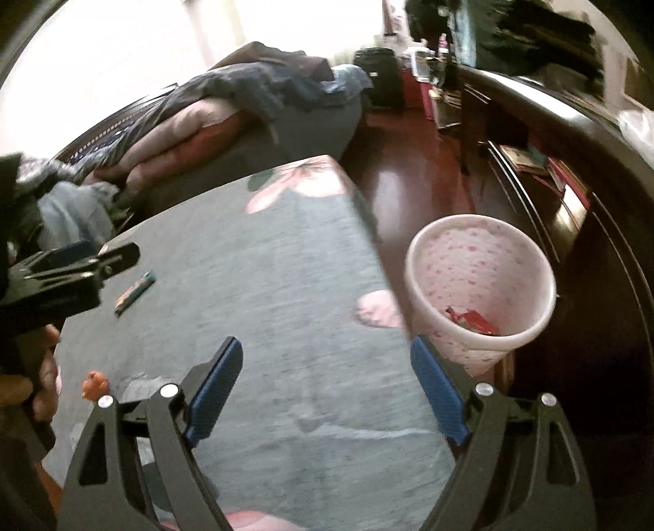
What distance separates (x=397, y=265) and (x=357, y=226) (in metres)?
0.69

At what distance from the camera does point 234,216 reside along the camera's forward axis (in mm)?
321

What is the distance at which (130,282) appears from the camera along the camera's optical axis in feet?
0.94

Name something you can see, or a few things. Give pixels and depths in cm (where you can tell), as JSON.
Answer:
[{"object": "small orange scrap", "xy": [95, 386]}, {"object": "pink speckled bin", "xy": [478, 286], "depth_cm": 42.2}]

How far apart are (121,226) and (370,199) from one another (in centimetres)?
111.2

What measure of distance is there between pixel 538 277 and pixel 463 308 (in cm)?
22.4

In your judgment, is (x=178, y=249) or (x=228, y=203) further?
(x=228, y=203)

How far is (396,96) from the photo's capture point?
2.06 metres

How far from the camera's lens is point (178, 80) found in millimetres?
1921

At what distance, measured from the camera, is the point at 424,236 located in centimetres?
33.7

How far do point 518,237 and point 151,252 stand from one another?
565mm

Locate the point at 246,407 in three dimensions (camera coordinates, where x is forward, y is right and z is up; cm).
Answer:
(14.9, -5.6, -9.4)

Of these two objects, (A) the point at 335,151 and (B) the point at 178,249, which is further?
(A) the point at 335,151

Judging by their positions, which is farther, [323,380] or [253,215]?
[253,215]

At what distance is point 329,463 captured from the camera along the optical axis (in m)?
0.12

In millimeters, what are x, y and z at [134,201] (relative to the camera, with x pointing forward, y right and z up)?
(714, -733, 266)

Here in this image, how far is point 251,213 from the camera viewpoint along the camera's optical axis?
313 mm

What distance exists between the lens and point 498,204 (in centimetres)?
64.6
